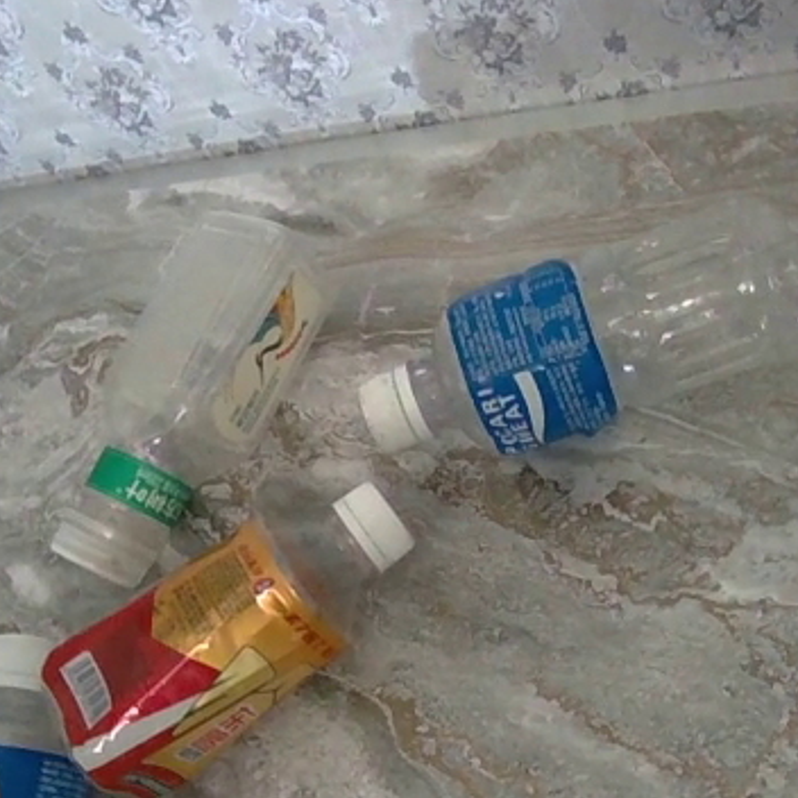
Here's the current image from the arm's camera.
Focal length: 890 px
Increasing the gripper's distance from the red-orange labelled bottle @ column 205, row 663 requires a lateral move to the right.
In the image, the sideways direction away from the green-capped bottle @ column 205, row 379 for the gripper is right.
